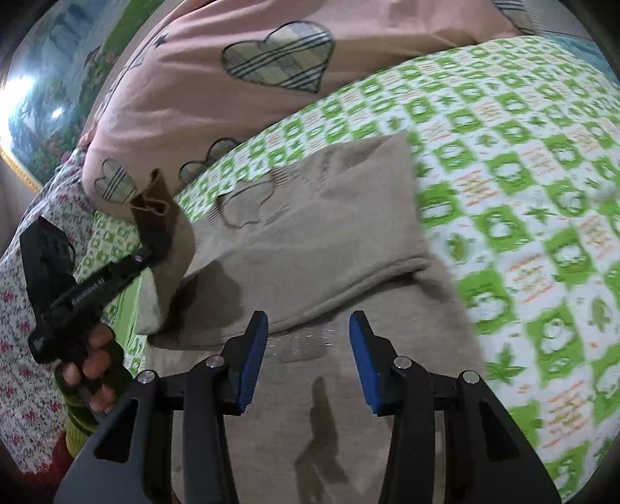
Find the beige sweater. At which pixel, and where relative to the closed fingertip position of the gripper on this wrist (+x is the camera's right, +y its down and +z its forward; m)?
[310, 216], offset (0.003, -0.083, 0.145)

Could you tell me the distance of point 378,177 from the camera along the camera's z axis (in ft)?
0.77

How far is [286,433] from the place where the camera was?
0.526 ft

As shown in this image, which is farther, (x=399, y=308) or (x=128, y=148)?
(x=128, y=148)

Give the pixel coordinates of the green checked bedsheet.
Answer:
(523,193)

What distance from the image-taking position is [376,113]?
274 millimetres

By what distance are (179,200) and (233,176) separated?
0.22m

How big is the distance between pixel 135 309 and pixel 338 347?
57.2 cm

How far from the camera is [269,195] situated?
33.9 centimetres

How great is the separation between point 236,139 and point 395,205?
411 mm

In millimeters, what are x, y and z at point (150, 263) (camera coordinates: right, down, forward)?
(-151, 6, 194)

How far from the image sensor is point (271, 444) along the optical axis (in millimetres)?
161

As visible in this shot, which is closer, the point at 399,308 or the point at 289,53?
the point at 399,308

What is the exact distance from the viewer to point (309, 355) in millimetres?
193

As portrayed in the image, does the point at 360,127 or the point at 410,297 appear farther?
the point at 360,127

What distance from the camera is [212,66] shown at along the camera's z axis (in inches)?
12.78

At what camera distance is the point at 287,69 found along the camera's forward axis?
1.143 feet

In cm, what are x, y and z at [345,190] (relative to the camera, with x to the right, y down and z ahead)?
(4.3, -7.5, 25.9)

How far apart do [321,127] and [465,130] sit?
239 mm
